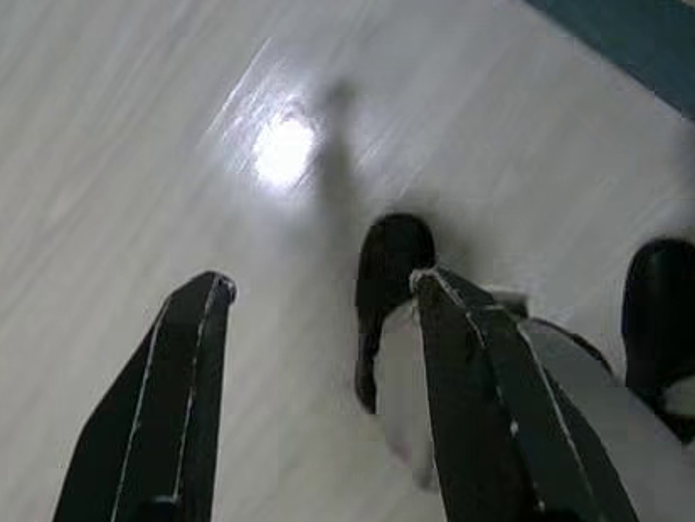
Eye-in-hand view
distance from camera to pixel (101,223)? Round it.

Seen from the camera, pixel (101,223) lies at a depth of 64cm.

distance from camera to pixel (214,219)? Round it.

Seen from the camera, pixel (214,219) lies at a depth of 65cm.

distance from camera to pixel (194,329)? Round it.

Seen from the camera, pixel (194,329) lies at a depth of 9cm.

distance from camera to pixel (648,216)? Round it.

Seen from the camera, pixel (648,216) lies at a depth of 66cm.

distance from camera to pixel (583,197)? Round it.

Seen from the camera, pixel (583,197) lies at a depth of 66cm.

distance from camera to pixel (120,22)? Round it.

Seen from the camera, pixel (120,22) lies at a depth of 62cm.

